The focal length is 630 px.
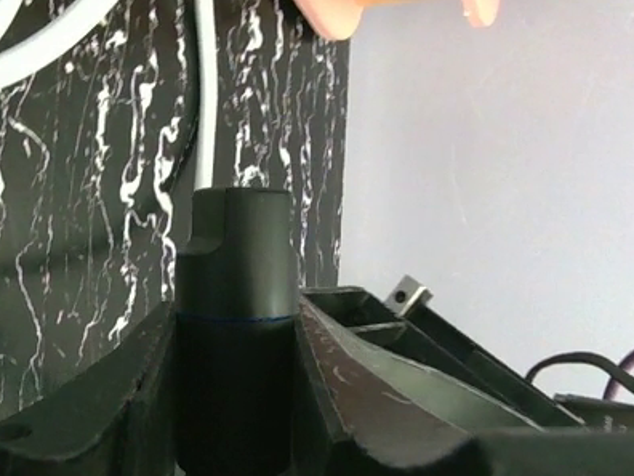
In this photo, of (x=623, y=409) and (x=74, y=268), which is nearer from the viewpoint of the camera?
(x=623, y=409)

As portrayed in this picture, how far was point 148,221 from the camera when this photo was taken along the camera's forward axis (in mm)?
480

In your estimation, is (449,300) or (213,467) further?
(449,300)

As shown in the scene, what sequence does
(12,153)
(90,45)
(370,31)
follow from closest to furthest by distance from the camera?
(12,153) → (90,45) → (370,31)

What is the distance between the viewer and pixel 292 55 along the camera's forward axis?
0.693 metres

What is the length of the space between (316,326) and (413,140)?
2.566 feet

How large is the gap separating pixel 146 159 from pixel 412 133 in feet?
1.609

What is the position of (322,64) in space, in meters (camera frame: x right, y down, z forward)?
(0.005, -0.214, 0.774)

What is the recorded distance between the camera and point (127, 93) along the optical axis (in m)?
0.447

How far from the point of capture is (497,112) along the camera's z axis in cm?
83.8

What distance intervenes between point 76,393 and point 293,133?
25.22 inches

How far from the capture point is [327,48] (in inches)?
30.80

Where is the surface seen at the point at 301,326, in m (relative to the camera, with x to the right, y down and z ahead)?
(-0.003, 0.017, 0.123)

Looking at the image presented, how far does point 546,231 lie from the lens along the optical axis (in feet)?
2.689

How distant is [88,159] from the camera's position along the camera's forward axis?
1.364 feet

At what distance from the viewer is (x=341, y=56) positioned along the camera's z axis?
829 millimetres

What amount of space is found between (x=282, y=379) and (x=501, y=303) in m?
0.761

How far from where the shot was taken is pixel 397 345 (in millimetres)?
259

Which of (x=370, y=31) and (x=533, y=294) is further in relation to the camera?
(x=370, y=31)

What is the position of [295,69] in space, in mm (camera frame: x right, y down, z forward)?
(-26, -190, 704)

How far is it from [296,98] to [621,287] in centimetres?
44.9

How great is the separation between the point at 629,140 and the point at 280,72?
42.7 cm

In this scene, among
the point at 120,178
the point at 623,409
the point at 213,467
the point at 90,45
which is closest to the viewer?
the point at 213,467
